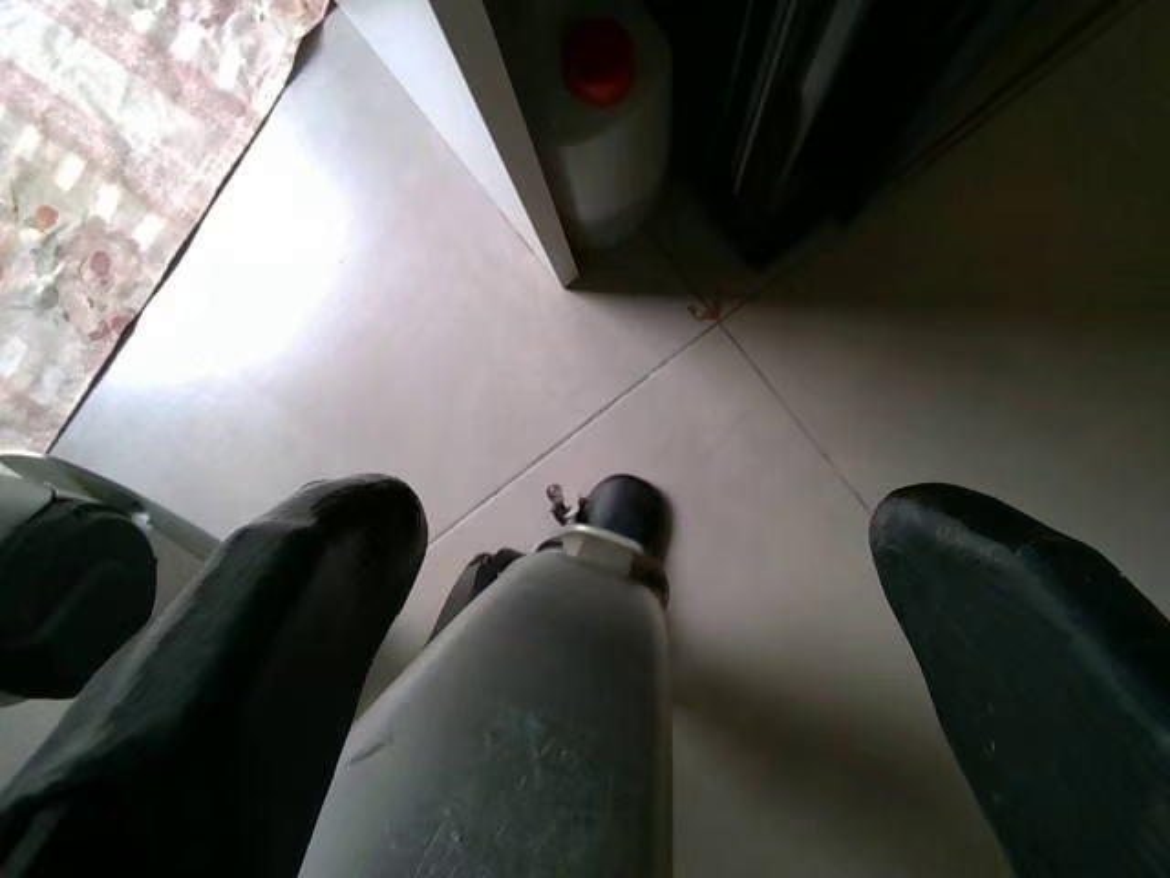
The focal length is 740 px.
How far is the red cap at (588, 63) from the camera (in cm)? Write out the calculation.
Physical span: about 4.1 cm
Edges: (563, 63), (635, 63)
Span in pixels = 635 - 563 = 72 px
Depth = focal length * physical span / span in pixels = 740 * 4.1 / 72 = 42.1 cm
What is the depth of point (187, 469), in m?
0.674
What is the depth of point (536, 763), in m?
0.123
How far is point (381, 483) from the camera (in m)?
0.099
